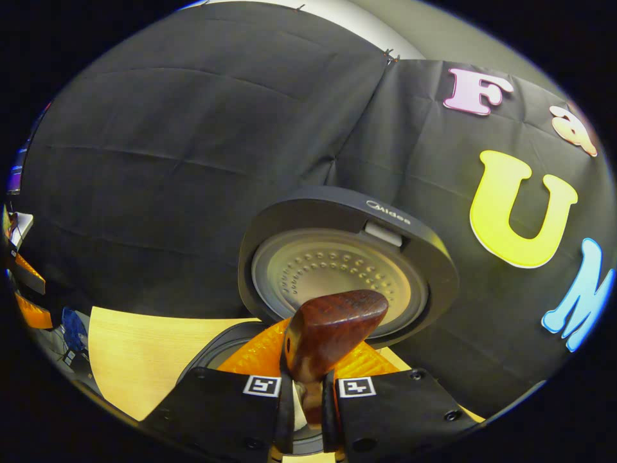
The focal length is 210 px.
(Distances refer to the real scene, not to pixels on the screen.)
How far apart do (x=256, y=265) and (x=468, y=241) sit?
0.595 metres

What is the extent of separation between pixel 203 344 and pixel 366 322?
495 mm

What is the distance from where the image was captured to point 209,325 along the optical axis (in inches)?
17.79

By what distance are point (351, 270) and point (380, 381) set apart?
0.182 m

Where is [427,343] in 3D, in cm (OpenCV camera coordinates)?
(40.8, 42.7, 51.3)

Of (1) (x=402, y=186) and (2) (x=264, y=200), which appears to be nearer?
(1) (x=402, y=186)

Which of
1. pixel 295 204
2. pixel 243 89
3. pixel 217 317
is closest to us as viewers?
pixel 295 204

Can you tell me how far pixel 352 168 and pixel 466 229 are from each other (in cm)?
54.9

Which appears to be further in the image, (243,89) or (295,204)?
(243,89)

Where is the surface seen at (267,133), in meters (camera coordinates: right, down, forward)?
(-0.162, -0.446, 0.726)

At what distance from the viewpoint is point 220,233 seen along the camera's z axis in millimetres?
821

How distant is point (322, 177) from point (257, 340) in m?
0.880

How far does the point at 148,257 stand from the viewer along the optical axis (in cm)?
71.0

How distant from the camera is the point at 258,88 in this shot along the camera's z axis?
612 millimetres

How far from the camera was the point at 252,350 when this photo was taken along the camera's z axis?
3.82 inches

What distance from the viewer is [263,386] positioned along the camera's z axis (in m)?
0.064

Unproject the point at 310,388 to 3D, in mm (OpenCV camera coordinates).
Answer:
(1, 95, 79)

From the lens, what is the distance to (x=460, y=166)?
1.690ft

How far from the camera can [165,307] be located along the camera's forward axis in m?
0.835

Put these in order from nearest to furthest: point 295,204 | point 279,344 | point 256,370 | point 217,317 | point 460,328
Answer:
1. point 256,370
2. point 279,344
3. point 295,204
4. point 460,328
5. point 217,317

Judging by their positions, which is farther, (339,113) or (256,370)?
(339,113)

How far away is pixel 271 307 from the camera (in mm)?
306

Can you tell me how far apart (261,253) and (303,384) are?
0.654 feet
